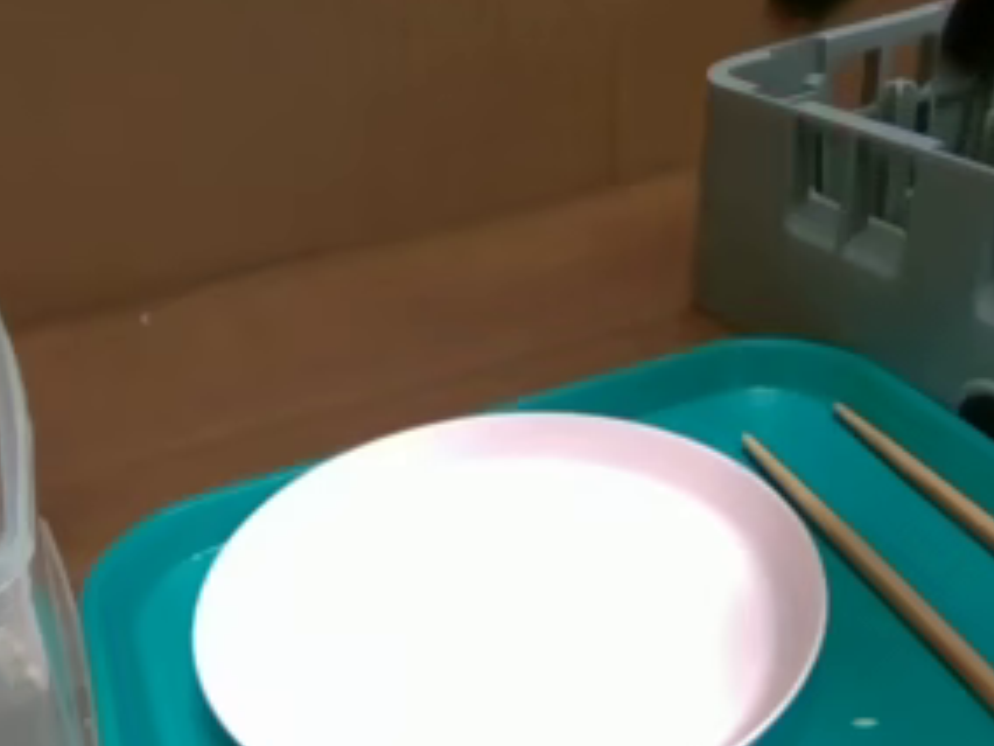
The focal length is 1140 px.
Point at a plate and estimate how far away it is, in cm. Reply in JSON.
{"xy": [512, 607], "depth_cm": 35.0}
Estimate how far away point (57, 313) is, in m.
0.60
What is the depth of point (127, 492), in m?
0.45
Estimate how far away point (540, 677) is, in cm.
33.0
